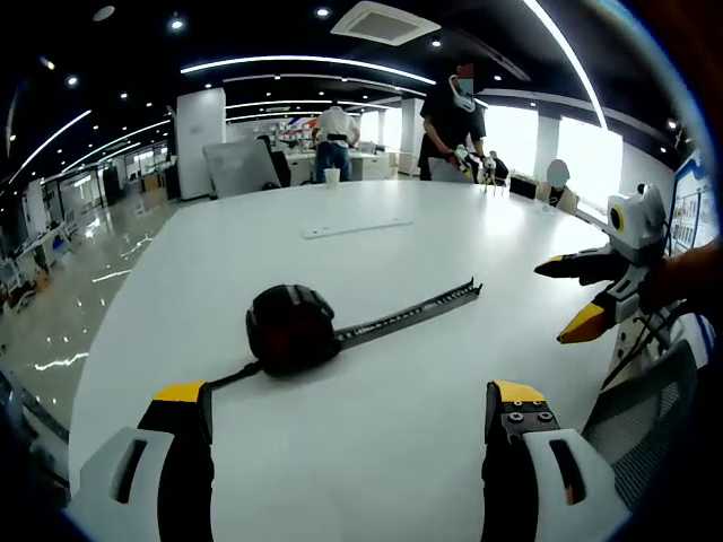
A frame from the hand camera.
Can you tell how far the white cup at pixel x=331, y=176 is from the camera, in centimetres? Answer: 96.6
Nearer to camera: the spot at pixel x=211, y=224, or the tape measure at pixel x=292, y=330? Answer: tape measure at pixel x=292, y=330
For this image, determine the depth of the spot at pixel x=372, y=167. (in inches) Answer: 123.3
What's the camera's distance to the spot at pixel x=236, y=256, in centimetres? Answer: 44.1
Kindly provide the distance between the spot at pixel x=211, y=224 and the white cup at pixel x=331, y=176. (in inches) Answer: 21.7
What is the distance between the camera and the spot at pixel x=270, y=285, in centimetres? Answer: 36.4
